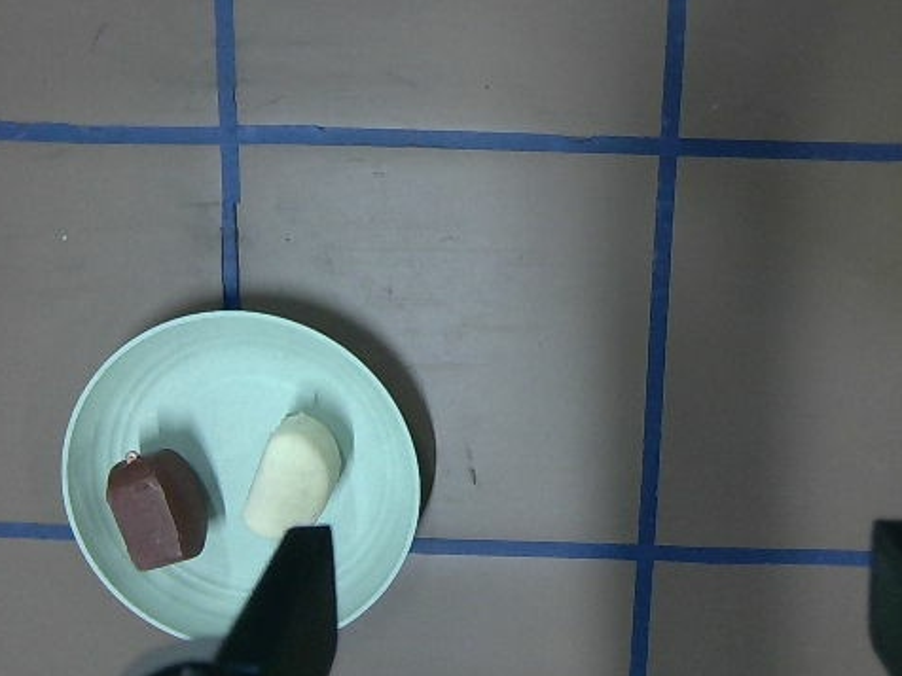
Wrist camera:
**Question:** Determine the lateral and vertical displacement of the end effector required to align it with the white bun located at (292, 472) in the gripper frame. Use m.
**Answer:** Left by 0.138 m, down by 0.103 m.

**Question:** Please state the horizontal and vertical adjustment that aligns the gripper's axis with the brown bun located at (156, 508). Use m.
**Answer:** Left by 0.210 m, down by 0.122 m.

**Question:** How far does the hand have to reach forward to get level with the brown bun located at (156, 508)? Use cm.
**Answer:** Approximately 29.4 cm.

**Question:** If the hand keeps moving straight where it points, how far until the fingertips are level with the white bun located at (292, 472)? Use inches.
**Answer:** Approximately 11.7 in.

